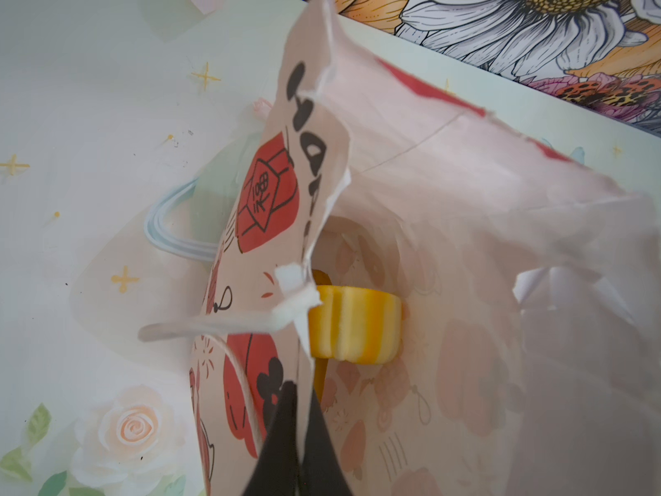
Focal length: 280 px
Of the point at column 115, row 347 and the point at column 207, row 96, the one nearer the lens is the point at column 115, row 347.
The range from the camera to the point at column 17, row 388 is 217 millimeters.
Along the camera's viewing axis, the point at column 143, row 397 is 255 millimeters out.
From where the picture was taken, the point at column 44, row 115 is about 229 millimeters away.
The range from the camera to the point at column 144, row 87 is 263 millimeters.
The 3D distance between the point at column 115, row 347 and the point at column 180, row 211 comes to 137 millimeters.
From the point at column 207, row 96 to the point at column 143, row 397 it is 296 millimeters.
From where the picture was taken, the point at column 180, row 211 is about 272 millimeters away.
